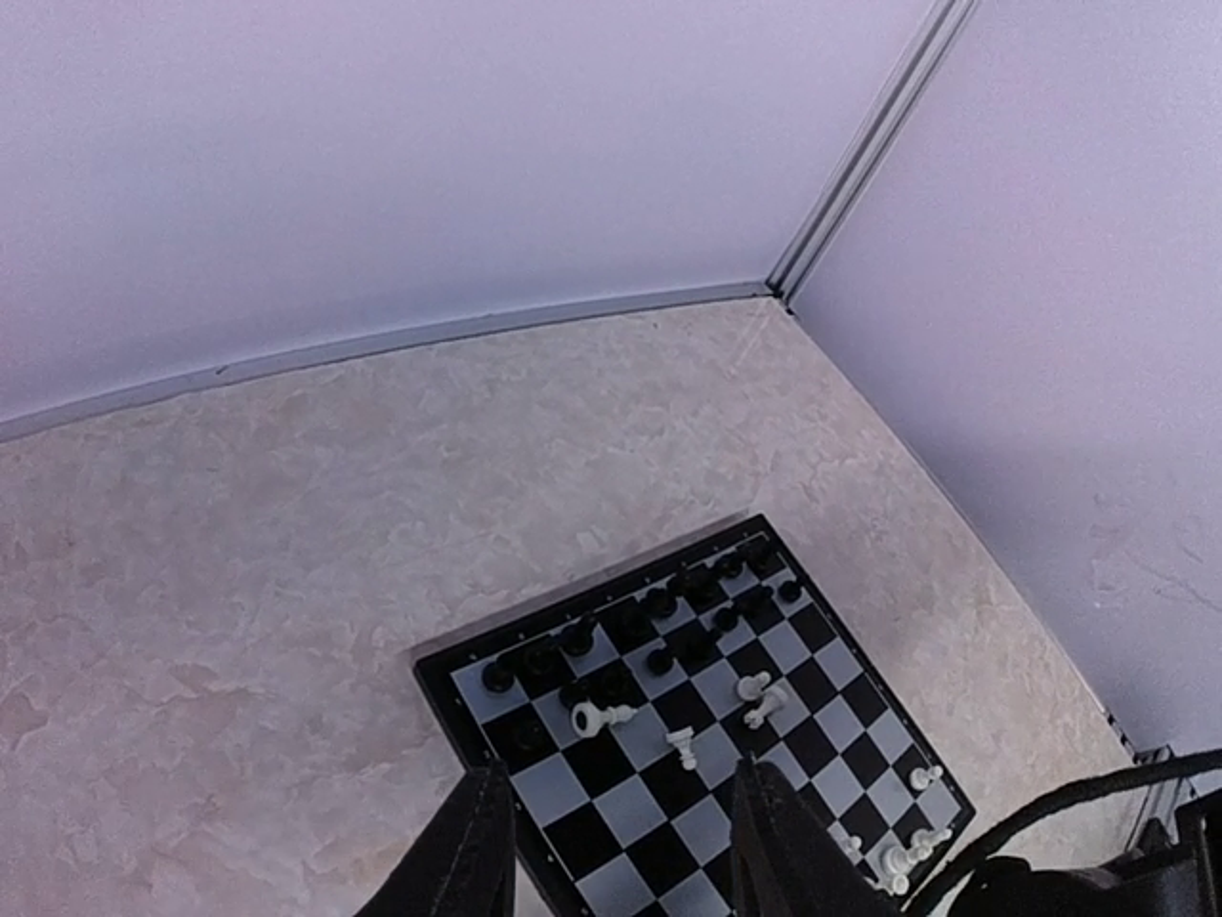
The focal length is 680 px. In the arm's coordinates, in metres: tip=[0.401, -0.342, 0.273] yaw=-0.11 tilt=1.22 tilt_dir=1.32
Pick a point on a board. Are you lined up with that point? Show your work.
Board: pixel (621, 830)
Where the gripper would land if lowered vertically: (433, 903)
Error right in the image ≈ 0.093 m
Error up in the image ≈ 0.045 m
Image right, in the arm's axes = (cos(yaw), sin(yaw)) = (cos(-0.11), sin(-0.11)) = (0.994, -0.110)
Image up, in the arm's axes = (-sin(yaw), cos(yaw)) = (0.110, 0.994)
Move = error right × image right + error up × image up = 0.093 × (0.994, -0.110) + 0.045 × (0.110, 0.994) = (0.097, 0.035) m
Target = tip + move = (0.401, -0.342) + (0.097, 0.035) = (0.498, -0.307) m
Distance to move = √(0.097² + 0.035²) = 0.103 m
Lined up (within 0.02 m)? 0.103 ≥ 0.02, so no
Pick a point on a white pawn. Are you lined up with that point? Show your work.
White pawn: pixel (923, 778)
Where the gripper would land if lowered vertically: (433, 903)
Error right in the image ≈ 0.310 m
Error up in the image ≈ 0.074 m
Image right, in the arm's axes = (cos(yaw), sin(yaw)) = (cos(-0.11), sin(-0.11)) = (0.994, -0.110)
Image up, in the arm's axes = (-sin(yaw), cos(yaw)) = (0.110, 0.994)
Move = error right × image right + error up × image up = 0.310 × (0.994, -0.110) + 0.074 × (0.110, 0.994) = (0.316, 0.039) m
Target = tip + move = (0.401, -0.342) + (0.316, 0.039) = (0.717, -0.303) m
Distance to move = √(0.316² + 0.039²) = 0.318 m
Lined up (within 0.02 m)? 0.318 ≥ 0.02, so no
